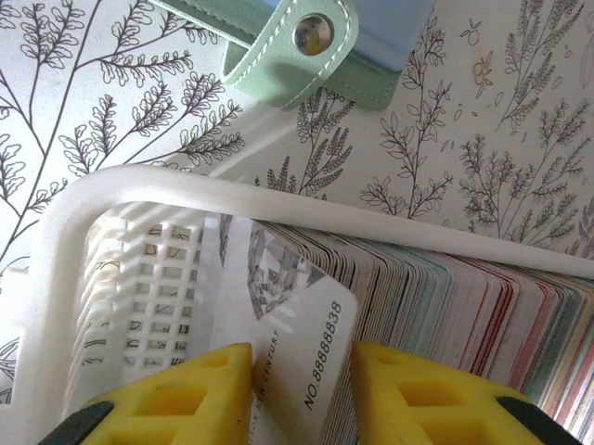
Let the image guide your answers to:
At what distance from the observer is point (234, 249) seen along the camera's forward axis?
0.341ft

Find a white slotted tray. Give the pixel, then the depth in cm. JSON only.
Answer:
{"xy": [55, 242], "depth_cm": 7.5}

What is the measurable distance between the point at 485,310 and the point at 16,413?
0.417 feet

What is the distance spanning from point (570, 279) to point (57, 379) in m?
0.183

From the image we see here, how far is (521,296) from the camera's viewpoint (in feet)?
0.385

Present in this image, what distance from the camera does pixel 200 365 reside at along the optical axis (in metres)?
0.076

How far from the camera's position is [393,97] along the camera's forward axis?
143mm

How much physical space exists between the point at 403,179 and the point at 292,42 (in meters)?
0.083

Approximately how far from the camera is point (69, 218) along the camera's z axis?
7.5 centimetres

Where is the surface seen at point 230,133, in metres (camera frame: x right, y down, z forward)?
(-0.024, -0.030, 0.124)

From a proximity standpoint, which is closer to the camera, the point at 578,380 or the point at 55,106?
the point at 55,106

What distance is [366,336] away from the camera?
96mm

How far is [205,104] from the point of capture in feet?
0.388

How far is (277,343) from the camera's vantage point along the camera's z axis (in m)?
0.083

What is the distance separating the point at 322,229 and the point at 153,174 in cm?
4.6

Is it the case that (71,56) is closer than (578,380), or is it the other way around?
(71,56)

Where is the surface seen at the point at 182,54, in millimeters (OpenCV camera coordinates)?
(-36, -52, 112)

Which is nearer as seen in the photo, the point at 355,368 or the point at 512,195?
the point at 355,368
